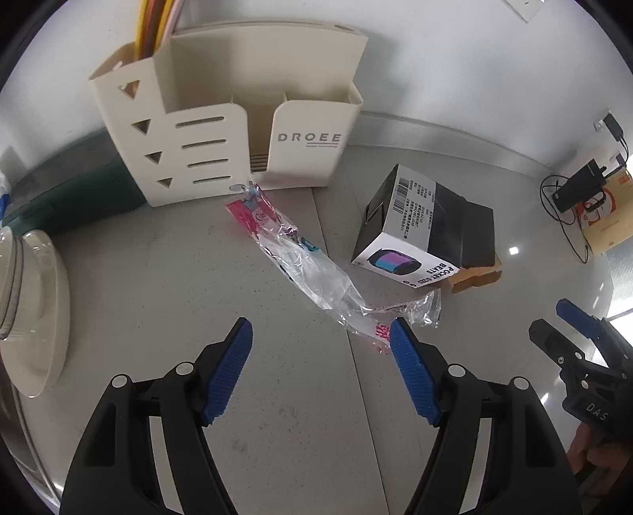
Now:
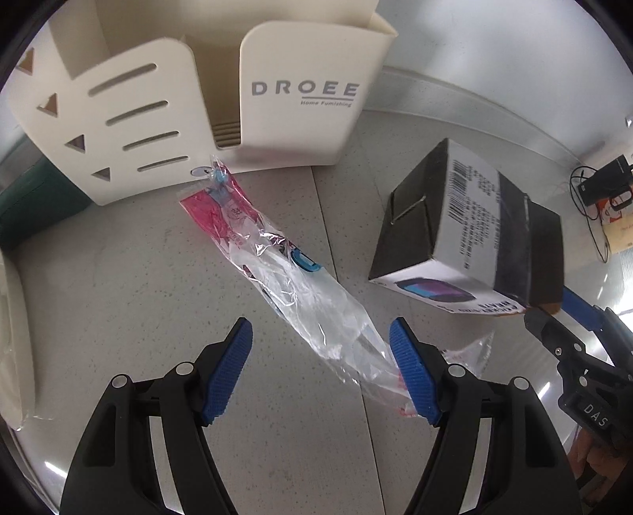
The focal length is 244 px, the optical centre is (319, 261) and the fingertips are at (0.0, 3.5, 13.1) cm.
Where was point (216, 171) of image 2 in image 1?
[250, 187]
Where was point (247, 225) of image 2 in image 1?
[269, 224]
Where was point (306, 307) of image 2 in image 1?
[309, 274]
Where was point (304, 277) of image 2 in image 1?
[308, 255]
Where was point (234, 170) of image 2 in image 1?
[261, 188]
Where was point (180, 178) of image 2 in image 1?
[221, 191]
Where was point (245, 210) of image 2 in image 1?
[268, 214]
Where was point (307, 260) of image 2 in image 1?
[309, 245]
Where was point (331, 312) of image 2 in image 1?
[325, 278]
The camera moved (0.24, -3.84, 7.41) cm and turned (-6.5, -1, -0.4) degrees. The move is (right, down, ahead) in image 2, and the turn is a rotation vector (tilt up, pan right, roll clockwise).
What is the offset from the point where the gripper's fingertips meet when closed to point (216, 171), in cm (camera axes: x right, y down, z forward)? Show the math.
In image 1: (250, 187)
Lens distortion: too large to triangulate
Depth by eye ≈ 13.6 cm
Right of the camera ≈ -6.5 cm
Down from the camera ≈ -5.7 cm
From the fingertips = (right, down, depth) − fingertips = (-6.5, -5.7, 13.6) − (0.0, 3.5, 13.1) = (-6.5, -9.2, 0.5) cm
Between the fingers? no
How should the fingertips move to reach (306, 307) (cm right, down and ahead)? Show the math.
In image 1: (309, 274)
Lens distortion: small
Without the rotation = (309, 274) rotated by (6.5, 1, 0.4) degrees = (313, 246)
Parallax in y = 246 − 307 = -61 px
Pixels from centre = 246 − 261 = -15 px
Depth = (focal length × move down − pixels from centre × move ahead) / parallax = (244 × (-3.84) − (-15) × 7.41) / (-61) = (-936.96 − (-111.15)) / (-61) = -825.81 / (-61) = 13.5 cm
Right of the camera = (x − centre x) × depth / focal length = (306 − 319) × 13.5 / 244 = -0.7 cm
Down from the camera = (y − centre y) × depth / focal length = (307 − 261) × 13.5 / 244 = 2.5 cm
From the fingertips = (right, down, depth) − fingertips = (-0.7, 2.5, 13.5) − (0.0, 3.5, 13.1) = (-0.7, -1.0, 0.4) cm
Between the fingers? maybe
